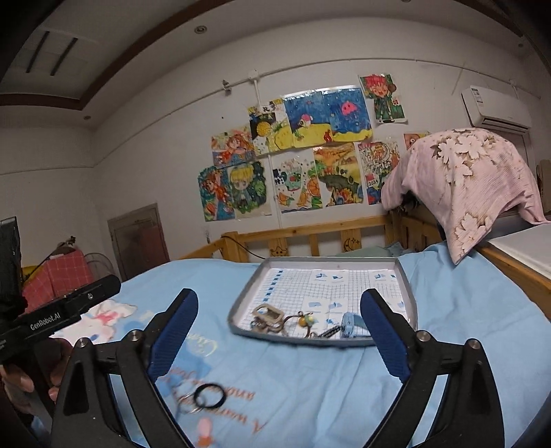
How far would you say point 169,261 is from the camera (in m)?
1.66

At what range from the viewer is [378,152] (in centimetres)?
110.4

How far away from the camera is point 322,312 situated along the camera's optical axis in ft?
1.31

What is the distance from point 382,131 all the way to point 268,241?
1.00 m

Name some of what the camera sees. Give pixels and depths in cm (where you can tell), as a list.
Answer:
- light blue watch [351,324]: 31.0 cm
- grey tray [408,293]: 36.1 cm
- dark chain [331,331]
- yellow bead [303,321]: 37.2 cm
- beige hair clip [267,315]: 38.4 cm
- black hair tie [209,396]

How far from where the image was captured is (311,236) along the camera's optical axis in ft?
4.16

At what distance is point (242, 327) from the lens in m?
0.39

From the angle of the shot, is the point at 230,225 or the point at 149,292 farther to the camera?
the point at 230,225

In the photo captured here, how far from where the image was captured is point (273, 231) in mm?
1329

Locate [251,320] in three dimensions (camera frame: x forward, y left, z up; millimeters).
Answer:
(410, 54, -180)

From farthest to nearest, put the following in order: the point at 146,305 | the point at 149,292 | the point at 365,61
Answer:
the point at 365,61
the point at 149,292
the point at 146,305

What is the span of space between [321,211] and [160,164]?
131.4 cm

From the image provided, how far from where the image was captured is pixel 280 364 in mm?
295

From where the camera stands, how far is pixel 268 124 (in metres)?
1.23

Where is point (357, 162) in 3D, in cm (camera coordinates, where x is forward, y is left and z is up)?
(115.0, -47.9, 41.6)

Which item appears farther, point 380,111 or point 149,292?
point 380,111

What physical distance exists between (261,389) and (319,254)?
1086mm

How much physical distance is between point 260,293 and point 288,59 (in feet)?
4.80
